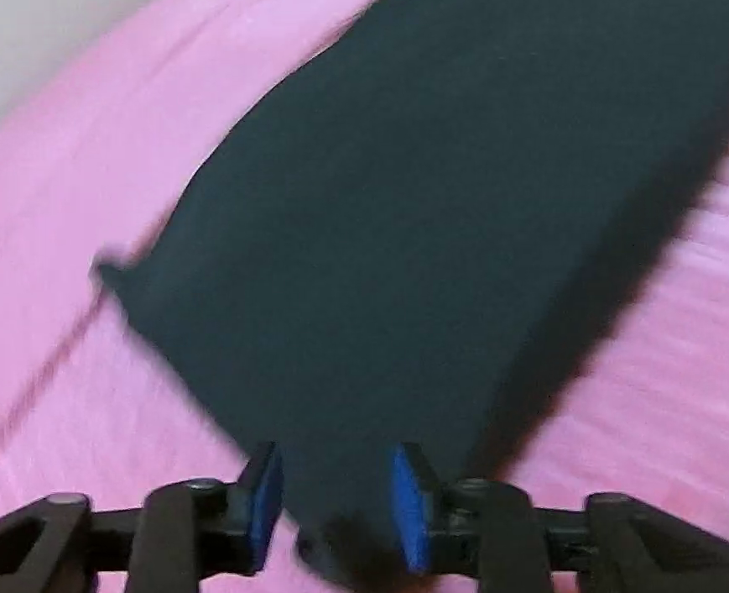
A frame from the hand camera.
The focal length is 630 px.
Can you estimate how far point (61,47) is from point (689,430) in millimetres? Number only. 1580
How far is point (447,548) away from point (46,53) in millimetres? Number only. 1594
Find the real distance, not the image one, between point (139,297) and point (532,368). Answer in millimetres. Number only. 263
Is point (139,297) located more distant from the camera compared to point (46,53)? no
